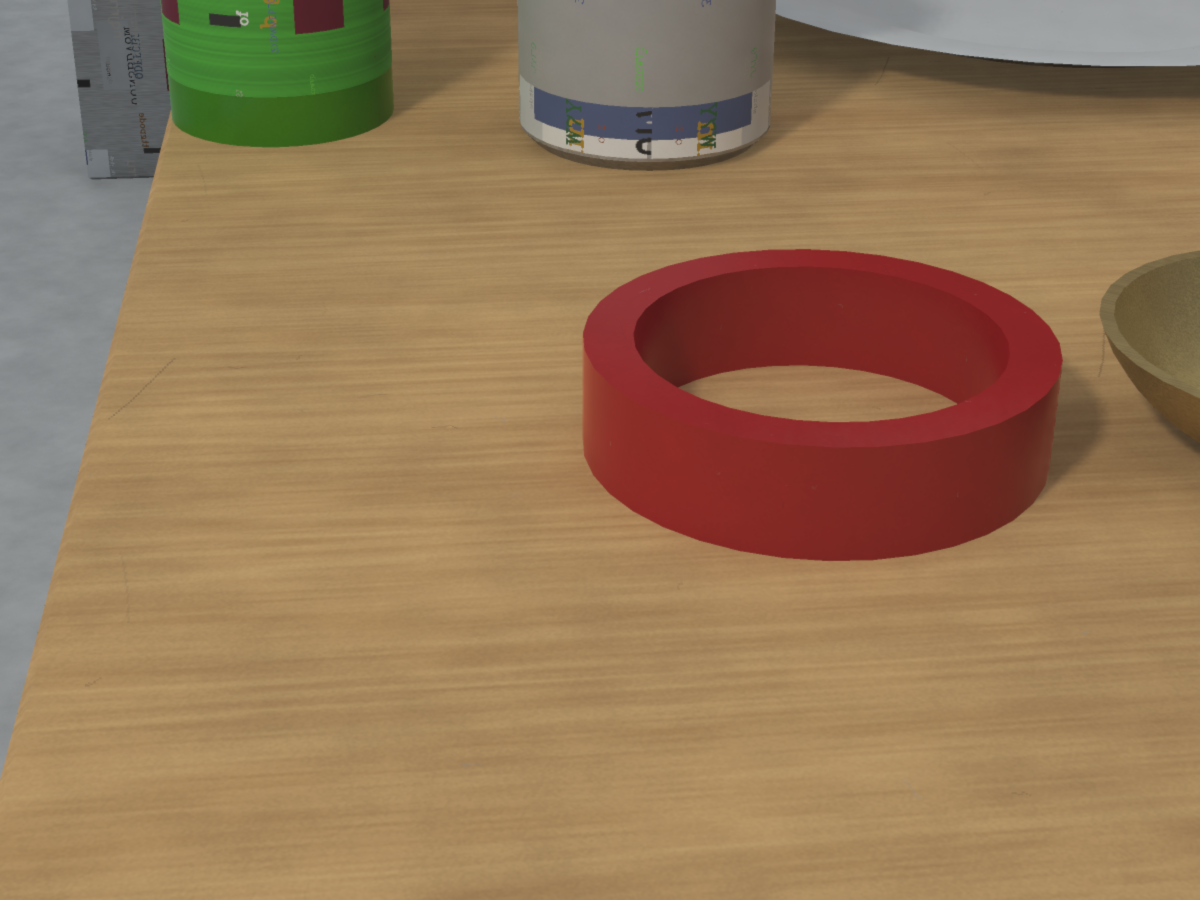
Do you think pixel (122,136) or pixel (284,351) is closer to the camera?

pixel (284,351)

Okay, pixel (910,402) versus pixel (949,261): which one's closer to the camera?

Pixel (910,402).

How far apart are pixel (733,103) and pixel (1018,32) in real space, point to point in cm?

Around 16.3 centimetres, point to point.

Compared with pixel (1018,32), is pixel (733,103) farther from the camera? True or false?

false

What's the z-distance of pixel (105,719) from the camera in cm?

Pixel (105,719) sits about 33.0 centimetres away.

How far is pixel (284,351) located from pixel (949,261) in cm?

About 17.0 centimetres, straight-line.

